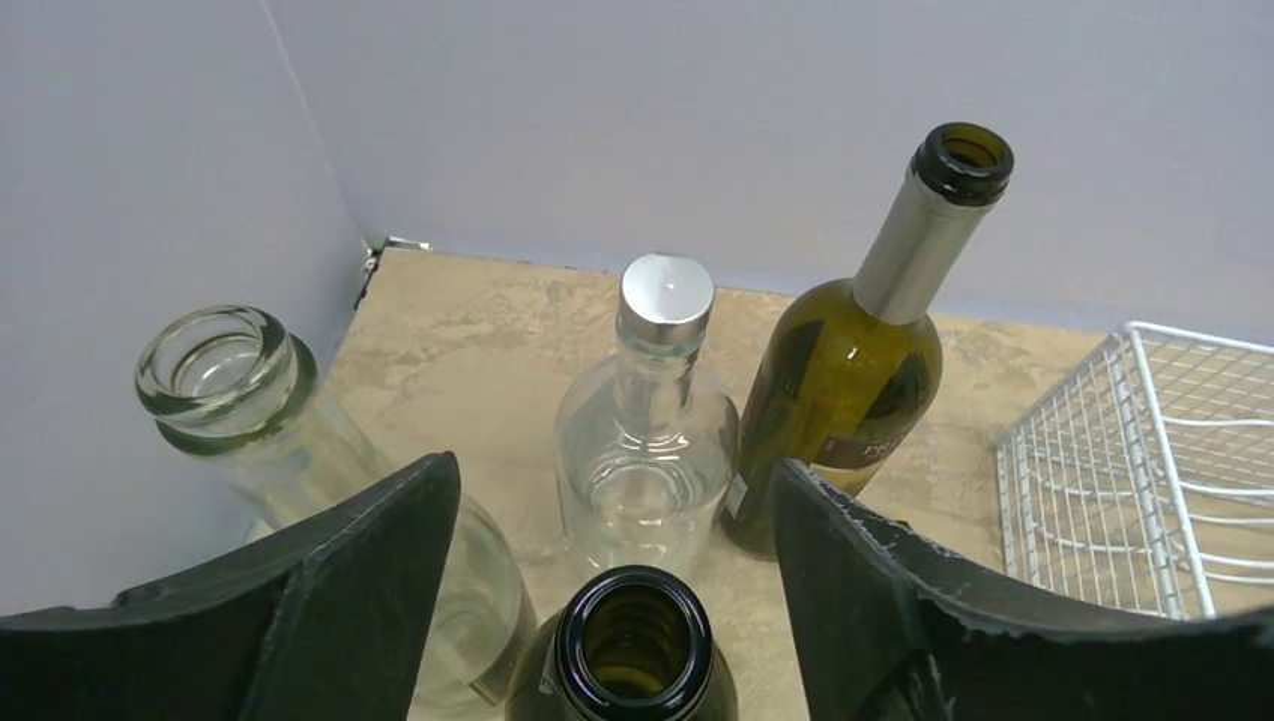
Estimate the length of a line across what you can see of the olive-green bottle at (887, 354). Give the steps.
Physical size ≈ 6.8 cm
Edges: (806, 292), (936, 392)
Size in the image = √((936 - 806)² + (392 - 292)²) = 164 px
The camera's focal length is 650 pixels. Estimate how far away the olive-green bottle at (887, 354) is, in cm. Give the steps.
Distance = focal length × physical size / size in the image = 650 × 6.8 / 164 = 27.0 cm
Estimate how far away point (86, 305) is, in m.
0.302
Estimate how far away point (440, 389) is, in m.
0.475
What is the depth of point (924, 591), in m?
0.074
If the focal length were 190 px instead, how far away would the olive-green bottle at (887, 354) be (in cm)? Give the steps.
Distance = focal length × physical size / size in the image = 190 × 6.8 / 164 = 7.9 cm
